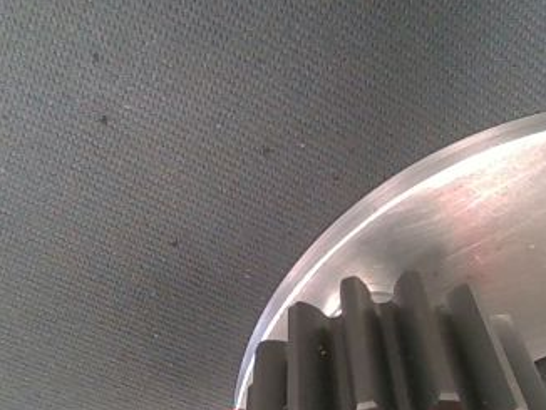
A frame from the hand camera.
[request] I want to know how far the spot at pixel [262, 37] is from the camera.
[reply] 0.096 m.
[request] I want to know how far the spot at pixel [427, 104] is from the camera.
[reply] 0.101 m.
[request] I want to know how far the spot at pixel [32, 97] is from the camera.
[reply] 0.099 m.
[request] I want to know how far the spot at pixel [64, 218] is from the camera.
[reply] 0.107 m.
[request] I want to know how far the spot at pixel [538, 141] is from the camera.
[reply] 0.095 m.
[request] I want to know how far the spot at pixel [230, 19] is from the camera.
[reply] 0.095 m.
